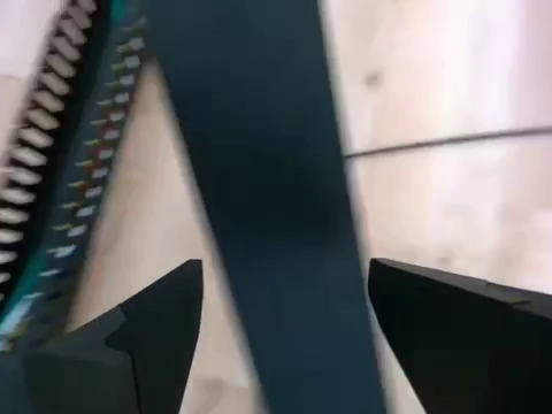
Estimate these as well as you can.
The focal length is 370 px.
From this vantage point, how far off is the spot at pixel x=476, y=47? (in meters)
About 0.277 m.

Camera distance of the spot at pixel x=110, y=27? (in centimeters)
About 27.7 cm.

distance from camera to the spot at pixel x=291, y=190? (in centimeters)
About 11.0 cm.

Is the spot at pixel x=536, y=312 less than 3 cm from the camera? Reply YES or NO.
NO.

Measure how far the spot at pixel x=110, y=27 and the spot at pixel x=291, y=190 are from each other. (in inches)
About 9.9 in.

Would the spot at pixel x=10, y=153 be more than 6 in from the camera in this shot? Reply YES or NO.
YES.

